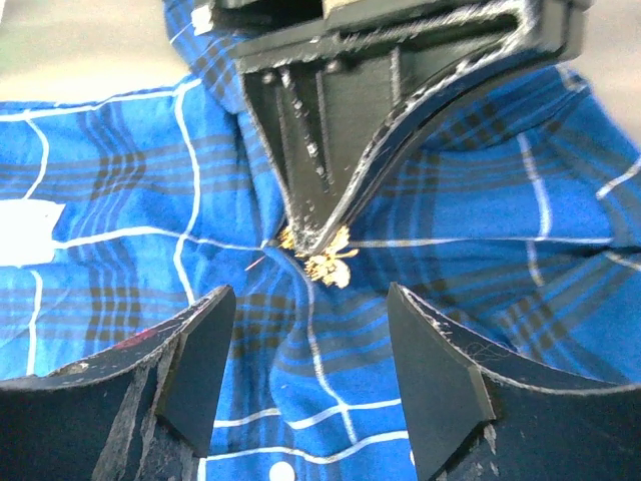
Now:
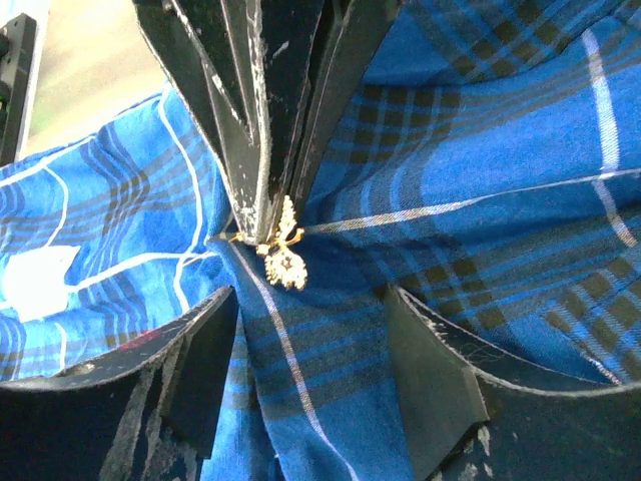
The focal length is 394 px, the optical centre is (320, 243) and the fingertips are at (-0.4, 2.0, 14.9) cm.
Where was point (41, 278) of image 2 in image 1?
[26, 230]
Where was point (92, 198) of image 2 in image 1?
[78, 162]
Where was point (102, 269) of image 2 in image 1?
[97, 232]
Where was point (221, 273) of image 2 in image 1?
[218, 256]
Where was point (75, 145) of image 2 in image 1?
[69, 109]
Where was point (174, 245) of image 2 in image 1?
[172, 225]
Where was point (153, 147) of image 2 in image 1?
[160, 138]
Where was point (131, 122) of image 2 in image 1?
[143, 111]
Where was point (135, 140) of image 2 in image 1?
[143, 127]
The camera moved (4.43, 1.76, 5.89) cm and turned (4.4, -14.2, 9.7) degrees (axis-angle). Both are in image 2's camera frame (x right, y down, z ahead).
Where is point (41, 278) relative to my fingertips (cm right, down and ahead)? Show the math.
Match in image 1: (26, 230)
Lens distortion: small
With the camera's turn undone = (26, 230) rotated by (-4.4, 14.2, -9.7) degrees = (159, 296)
Shift in x = 159 - 41 = 118 px
Pixels from centre = 159 - 320 = -161 px
Depth = (focal length · move right - pixels from centre · move ahead) / shift = (394 · 4.43 - (-161) · 5.89) / 118 = (1745.42 - (-948.29)) / 118 = 2693.71 / 118 = 22.8 cm
Right of the camera ≈ -16.4 cm
Down from the camera ≈ 2.0 cm
From the fingertips = (right, down, depth) - fingertips = (-16.4, 2.0, 22.8) - (-0.4, 2.0, 14.9) = (-16.0, 0.0, 7.9) cm
Would closing now pinch that exact spot? no
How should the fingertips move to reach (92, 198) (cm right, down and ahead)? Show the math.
Match in image 1: (78, 162)
Lens distortion: small
With the camera's turn undone = (78, 162) rotated by (-4.4, 14.2, -9.7) degrees = (192, 229)
Shift in x = 192 - 92 = 100 px
Pixels from centre = 192 - 320 = -128 px
Depth = (focal length · move right - pixels from centre · move ahead) / shift = (394 · 4.43 - (-128) · 5.89) / 100 = (1745.42 - (-753.92)) / 100 = 2499.34 / 100 = 25.0 cm
Right of the camera = (x - centre x) · depth / focal length = (92 - 320) · 25.0 / 394 = -14.5 cm
Down from the camera = (y - centre y) · depth / focal length = (198 - 243) · 25.0 / 394 = -2.9 cm
From the fingertips = (right, down, depth) - fingertips = (-14.5, -2.9, 25.0) - (-0.4, 2.0, 14.9) = (-14.1, -4.9, 10.1) cm
Would closing now pinch that exact spot? no
